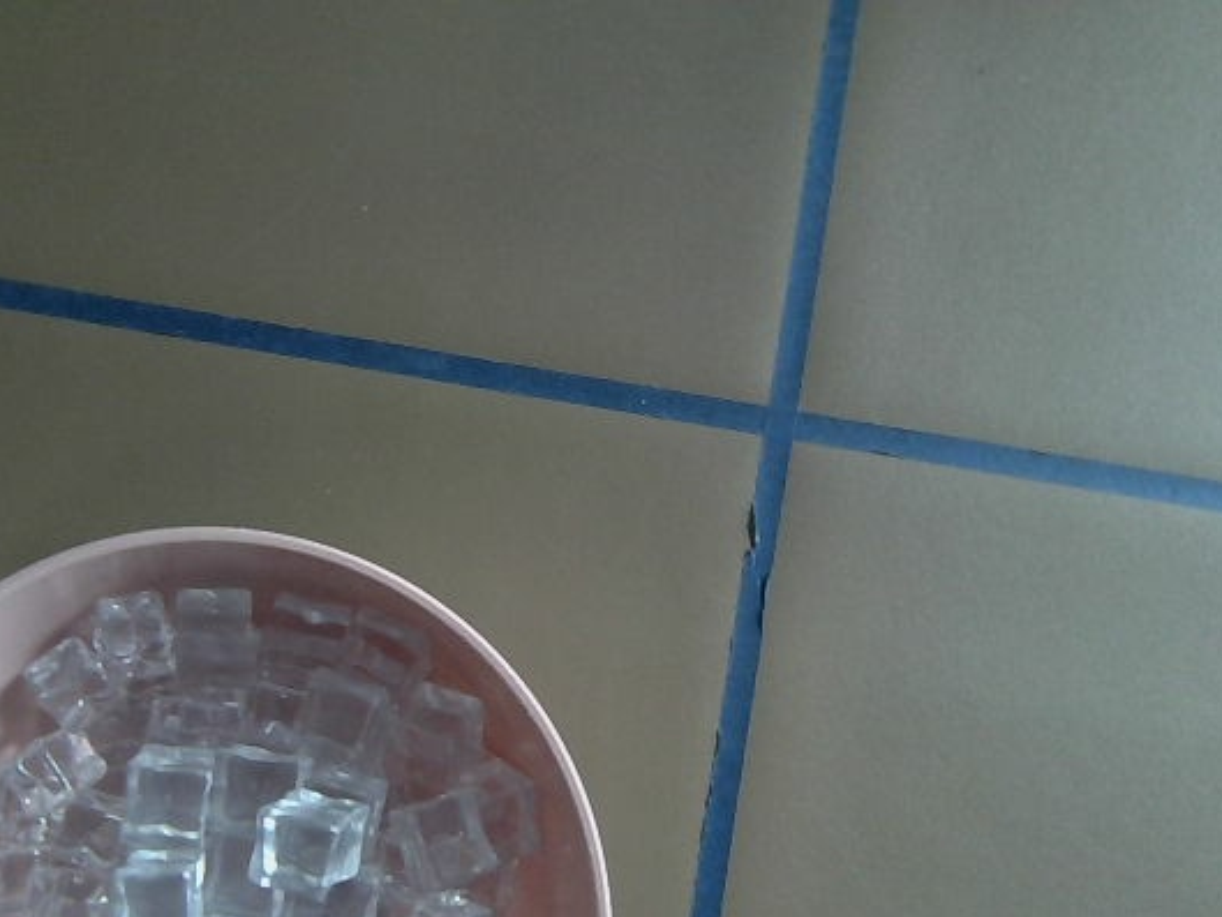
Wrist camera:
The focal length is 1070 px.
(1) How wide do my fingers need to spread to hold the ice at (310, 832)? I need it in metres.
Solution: 0.030
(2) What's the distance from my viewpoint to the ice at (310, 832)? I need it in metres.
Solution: 0.306
